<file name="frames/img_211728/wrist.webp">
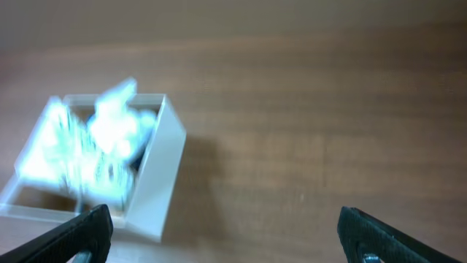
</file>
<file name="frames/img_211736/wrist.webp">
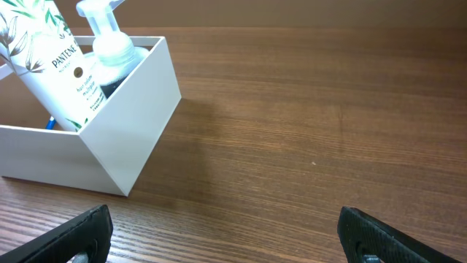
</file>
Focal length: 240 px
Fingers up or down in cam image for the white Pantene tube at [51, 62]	Up
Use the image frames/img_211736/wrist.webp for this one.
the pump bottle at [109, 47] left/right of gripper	Left
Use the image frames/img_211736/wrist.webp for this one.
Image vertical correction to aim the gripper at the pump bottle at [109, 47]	Up
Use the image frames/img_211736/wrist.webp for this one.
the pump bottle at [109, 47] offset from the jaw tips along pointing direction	19.4 cm
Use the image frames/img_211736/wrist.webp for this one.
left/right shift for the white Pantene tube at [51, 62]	Left by 14.4 cm
